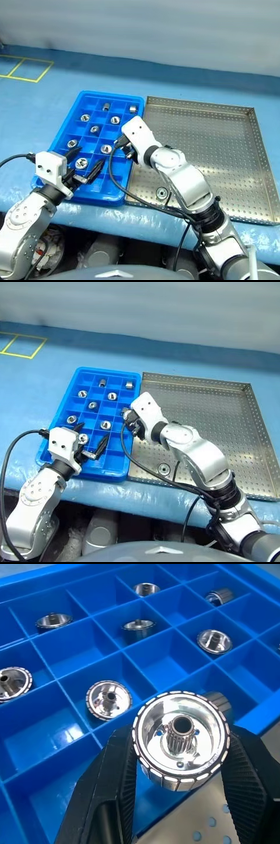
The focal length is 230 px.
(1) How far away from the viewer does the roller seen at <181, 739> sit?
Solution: Approximately 80 millimetres.
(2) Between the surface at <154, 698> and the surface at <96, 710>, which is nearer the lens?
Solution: The surface at <154, 698>.
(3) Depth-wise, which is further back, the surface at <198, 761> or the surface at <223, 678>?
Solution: The surface at <223, 678>.
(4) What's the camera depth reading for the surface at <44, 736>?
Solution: Approximately 188 millimetres.
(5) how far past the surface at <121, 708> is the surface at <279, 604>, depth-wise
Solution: Approximately 37 millimetres.
